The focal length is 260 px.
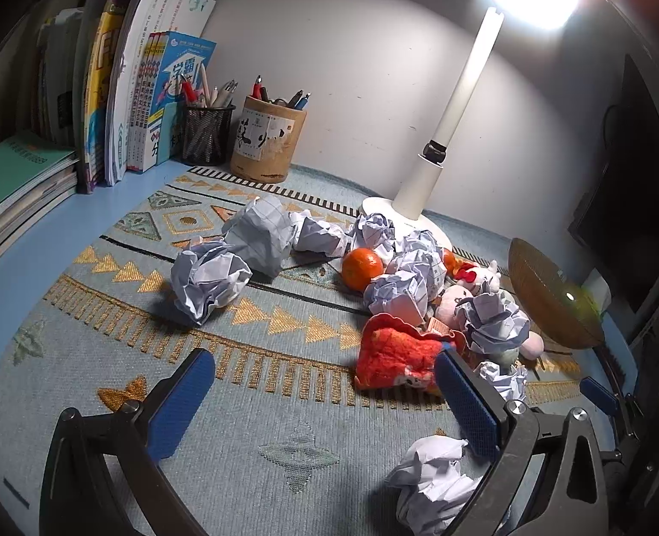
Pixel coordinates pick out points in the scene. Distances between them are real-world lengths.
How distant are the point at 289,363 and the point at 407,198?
1.071ft

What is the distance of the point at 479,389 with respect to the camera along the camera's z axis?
74 mm

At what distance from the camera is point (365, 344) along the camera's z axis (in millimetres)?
172

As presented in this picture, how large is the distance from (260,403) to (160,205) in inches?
9.56

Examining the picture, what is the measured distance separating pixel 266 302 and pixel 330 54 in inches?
15.75

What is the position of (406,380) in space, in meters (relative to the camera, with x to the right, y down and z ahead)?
(0.053, 0.077, 0.163)

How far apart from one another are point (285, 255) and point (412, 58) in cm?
39.8

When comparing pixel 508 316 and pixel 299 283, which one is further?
pixel 299 283

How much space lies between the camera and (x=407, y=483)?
9.6 cm

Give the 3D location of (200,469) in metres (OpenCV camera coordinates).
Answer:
(-0.065, 0.102, 0.092)

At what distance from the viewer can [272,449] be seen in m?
0.116

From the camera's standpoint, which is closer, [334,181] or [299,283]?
[299,283]

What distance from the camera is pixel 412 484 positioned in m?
0.093

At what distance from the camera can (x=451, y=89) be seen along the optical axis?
13.57 inches

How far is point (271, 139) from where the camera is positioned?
0.331m

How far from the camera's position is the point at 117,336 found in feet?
0.415

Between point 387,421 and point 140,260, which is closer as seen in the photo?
point 387,421
